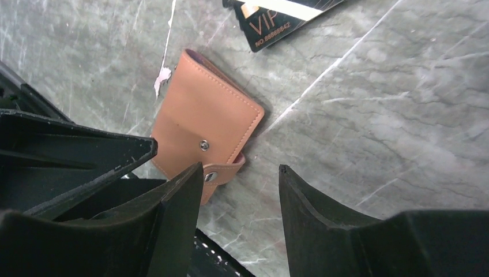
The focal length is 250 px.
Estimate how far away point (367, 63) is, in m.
0.140
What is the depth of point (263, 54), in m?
0.170
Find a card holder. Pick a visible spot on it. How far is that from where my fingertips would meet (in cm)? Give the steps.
Where the fingertips would meet: at (239, 168), depth ≈ 14.9 cm
Card holder: at (204, 121), depth ≈ 18.7 cm
Ahead = object depth - fingertip depth = 18.7 - 14.9 = 3.8 cm
Right of the fingertips ≈ -2.7 cm
Down from the fingertips ≈ -3.1 cm
Total distance = sqrt(ahead^2 + right^2 + down^2) = sqrt(3.8^2 + (-2.7)^2 + (-3.1)^2) = 5.6 cm
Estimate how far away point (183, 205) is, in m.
0.107
